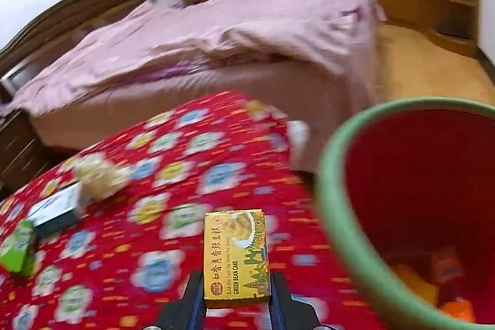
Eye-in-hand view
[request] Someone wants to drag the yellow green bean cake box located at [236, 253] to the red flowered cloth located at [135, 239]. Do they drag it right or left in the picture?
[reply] left
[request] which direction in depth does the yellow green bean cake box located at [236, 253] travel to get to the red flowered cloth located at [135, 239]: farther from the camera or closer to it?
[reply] farther
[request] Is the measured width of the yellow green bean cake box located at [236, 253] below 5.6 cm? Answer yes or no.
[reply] yes
